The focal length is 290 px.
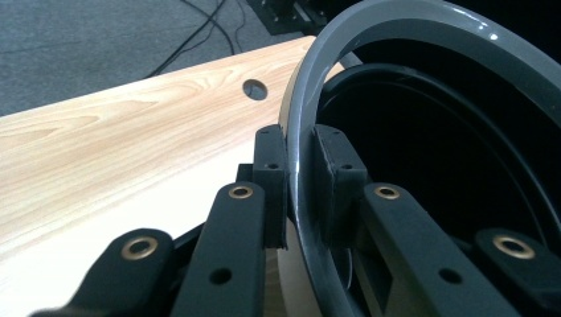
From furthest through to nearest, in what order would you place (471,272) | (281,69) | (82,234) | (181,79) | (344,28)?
1. (281,69)
2. (181,79)
3. (82,234)
4. (344,28)
5. (471,272)

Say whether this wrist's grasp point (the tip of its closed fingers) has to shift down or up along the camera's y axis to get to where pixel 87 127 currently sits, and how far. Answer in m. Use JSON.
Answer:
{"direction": "up", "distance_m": 0.038}

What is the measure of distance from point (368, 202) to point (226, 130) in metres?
0.42

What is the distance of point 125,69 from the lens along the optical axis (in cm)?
116.1

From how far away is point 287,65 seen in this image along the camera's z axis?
60.2 cm

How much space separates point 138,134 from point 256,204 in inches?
15.82

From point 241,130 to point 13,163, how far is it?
0.975 ft

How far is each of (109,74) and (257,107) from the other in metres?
0.91

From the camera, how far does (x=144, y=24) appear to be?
1.30m

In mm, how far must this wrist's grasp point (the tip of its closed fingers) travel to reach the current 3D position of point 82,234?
343

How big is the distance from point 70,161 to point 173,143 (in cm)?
13.0

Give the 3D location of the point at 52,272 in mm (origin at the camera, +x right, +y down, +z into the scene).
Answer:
(-249, 125, 311)

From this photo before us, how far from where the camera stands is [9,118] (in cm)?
36.2

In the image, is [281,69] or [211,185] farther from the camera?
[281,69]

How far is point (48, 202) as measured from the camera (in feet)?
1.11

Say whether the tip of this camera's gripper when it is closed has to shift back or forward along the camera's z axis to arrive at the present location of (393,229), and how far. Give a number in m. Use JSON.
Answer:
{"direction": "back", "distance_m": 0.046}

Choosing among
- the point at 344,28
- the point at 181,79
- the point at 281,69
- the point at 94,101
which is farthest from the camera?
the point at 281,69

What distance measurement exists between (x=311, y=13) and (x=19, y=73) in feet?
4.87

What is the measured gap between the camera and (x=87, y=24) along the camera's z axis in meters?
1.19

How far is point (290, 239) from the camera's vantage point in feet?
0.29

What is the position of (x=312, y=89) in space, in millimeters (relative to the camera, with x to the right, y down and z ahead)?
(13, -28, 116)

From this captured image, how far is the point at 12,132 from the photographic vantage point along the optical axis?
0.35m

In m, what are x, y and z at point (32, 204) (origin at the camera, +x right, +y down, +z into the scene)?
(-0.288, 0.053, 0.331)

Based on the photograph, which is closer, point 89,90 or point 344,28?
point 344,28

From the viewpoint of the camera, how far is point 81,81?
1.07 metres

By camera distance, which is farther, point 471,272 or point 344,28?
point 344,28

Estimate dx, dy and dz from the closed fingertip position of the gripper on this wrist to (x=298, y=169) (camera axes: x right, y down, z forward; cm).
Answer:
(0.1, 0.8, -1.2)
